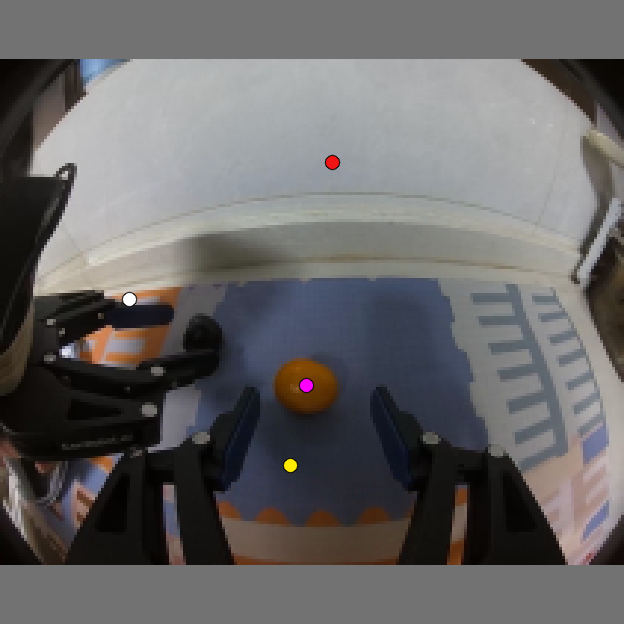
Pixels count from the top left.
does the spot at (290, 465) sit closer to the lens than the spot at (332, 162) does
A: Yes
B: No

A: Yes

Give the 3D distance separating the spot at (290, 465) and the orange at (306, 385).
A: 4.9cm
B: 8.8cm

A: 4.9cm

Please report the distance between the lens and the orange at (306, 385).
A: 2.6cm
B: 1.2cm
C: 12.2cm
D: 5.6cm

C: 12.2cm

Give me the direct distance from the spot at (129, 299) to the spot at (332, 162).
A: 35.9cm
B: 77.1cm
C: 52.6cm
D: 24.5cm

D: 24.5cm

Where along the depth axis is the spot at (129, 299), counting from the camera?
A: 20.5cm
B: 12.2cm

A: 20.5cm

